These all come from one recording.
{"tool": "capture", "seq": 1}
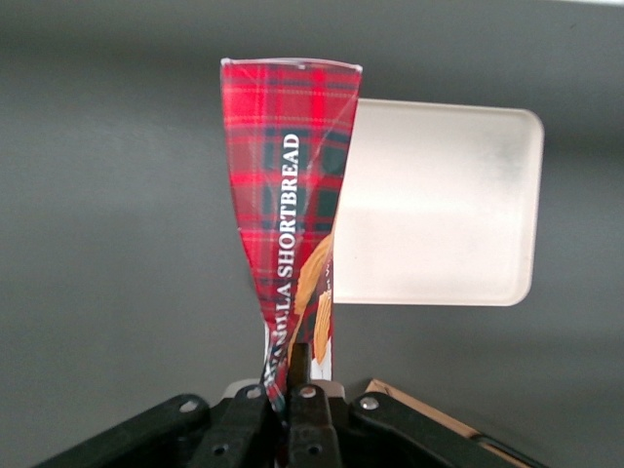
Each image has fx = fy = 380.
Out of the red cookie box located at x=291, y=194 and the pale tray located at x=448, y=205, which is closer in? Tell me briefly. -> the red cookie box
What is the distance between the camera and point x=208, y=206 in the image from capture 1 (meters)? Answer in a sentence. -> I'd say 0.492 metres.
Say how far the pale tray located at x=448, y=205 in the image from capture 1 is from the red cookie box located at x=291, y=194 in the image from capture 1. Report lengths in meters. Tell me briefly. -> Straight line: 0.437 metres.
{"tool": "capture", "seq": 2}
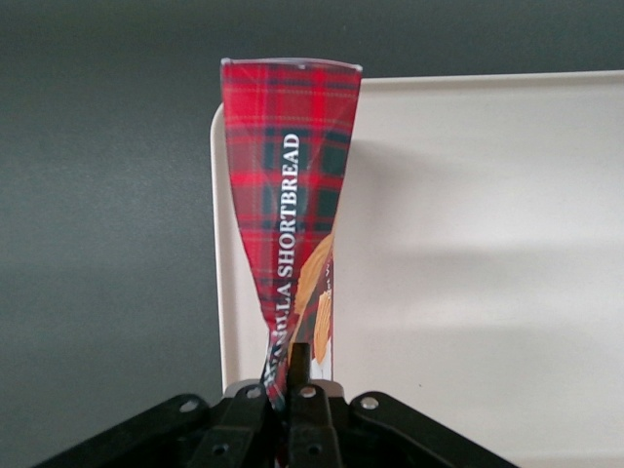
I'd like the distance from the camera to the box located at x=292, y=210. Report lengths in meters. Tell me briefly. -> 0.117 metres from the camera.
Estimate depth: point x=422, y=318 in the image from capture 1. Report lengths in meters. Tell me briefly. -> Maybe 0.524 metres.
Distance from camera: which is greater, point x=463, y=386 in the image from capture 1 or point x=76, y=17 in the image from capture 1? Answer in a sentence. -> Point x=463, y=386 in the image from capture 1 is deeper.
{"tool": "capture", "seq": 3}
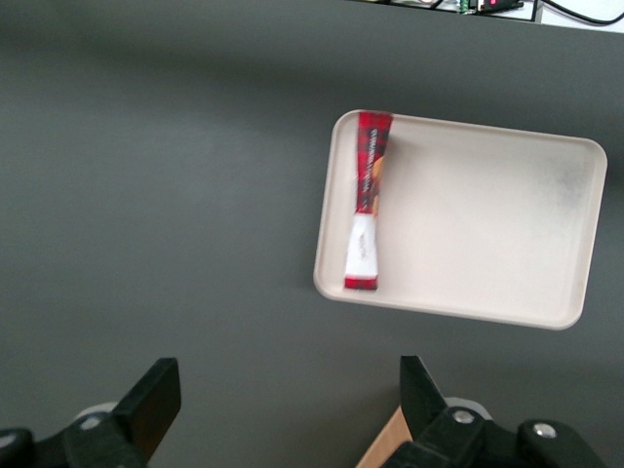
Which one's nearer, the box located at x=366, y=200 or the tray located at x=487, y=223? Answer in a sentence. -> I'd say the box.
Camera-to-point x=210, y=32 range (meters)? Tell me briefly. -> Depth: 0.534 metres.
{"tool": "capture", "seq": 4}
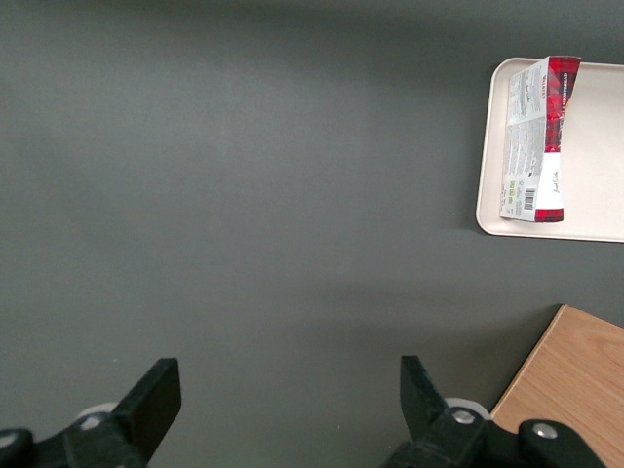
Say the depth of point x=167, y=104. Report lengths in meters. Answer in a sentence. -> The depth is 0.567 metres.
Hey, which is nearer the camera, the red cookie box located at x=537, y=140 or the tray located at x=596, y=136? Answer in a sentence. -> The red cookie box is closer to the camera.
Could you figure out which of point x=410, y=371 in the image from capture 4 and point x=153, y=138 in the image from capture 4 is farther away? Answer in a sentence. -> Point x=153, y=138 in the image from capture 4 is farther.
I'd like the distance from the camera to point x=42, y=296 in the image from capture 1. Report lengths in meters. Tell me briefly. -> 0.489 metres.
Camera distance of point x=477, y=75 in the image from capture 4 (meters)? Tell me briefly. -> Maybe 0.568 metres.
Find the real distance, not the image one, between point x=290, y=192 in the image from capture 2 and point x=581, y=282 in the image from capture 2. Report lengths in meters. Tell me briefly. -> approx 0.239 metres
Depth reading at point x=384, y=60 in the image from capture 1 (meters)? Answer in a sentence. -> The camera is 0.490 metres from point x=384, y=60 in the image from capture 1.
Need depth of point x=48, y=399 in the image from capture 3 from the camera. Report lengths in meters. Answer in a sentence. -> That's 0.574 metres.
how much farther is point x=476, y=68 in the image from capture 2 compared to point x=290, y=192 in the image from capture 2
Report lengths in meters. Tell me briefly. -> Roughly 0.132 metres.
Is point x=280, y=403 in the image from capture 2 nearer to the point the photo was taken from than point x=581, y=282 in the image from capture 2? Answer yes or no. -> yes
